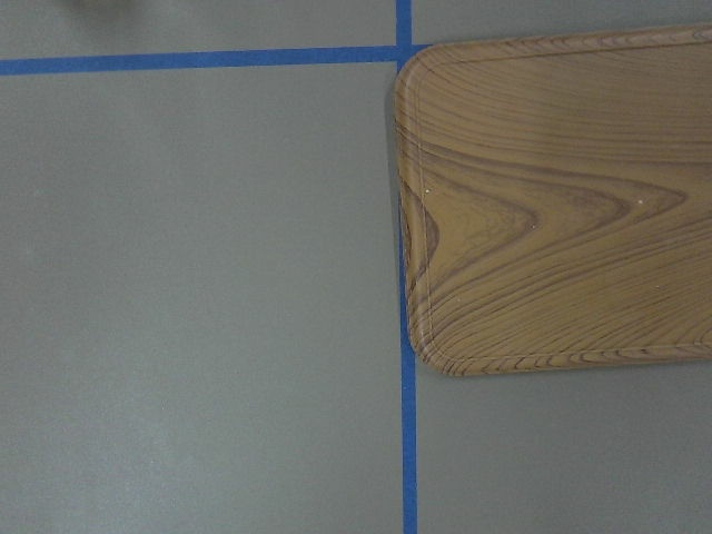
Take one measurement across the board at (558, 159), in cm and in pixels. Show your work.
Real size ≈ 21.3 cm
Edge pixels: (551, 36), (570, 367)
Apparent size = √((570 - 551)² + (367 - 36)²) = 332 px
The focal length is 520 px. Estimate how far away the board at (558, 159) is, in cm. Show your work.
Distance = focal length · real size / apparent size = 520 · 21.3 / 332 = 33.4 cm
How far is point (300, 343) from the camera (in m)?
0.359
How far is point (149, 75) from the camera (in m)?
0.342
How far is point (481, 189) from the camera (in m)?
0.333
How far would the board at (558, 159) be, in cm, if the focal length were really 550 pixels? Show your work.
Distance = focal length · real size / apparent size = 550 · 21.3 / 332 = 35.3 cm
